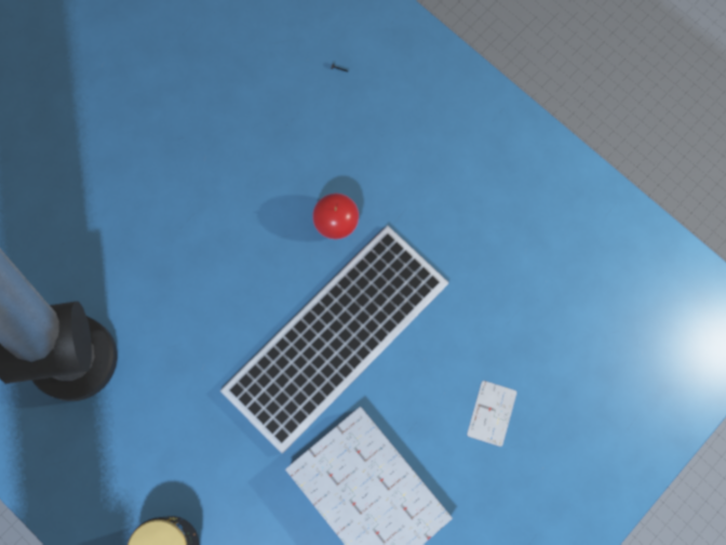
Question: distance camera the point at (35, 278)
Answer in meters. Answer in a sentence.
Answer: It's about 1.39 m away.

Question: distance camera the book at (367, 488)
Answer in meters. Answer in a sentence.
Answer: It's about 1.30 m away.

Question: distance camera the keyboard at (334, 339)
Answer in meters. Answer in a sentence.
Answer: It's about 1.36 m away.

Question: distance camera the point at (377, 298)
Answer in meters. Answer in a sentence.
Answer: It's about 1.38 m away.

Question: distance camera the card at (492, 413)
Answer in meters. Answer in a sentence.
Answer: It's about 1.36 m away.

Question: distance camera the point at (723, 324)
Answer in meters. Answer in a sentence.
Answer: It's about 1.40 m away.

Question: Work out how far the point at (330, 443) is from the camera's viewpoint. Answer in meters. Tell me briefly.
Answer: Maybe 1.31 m.

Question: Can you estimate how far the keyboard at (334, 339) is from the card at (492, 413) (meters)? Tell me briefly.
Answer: Roughly 0.26 m in a straight line.

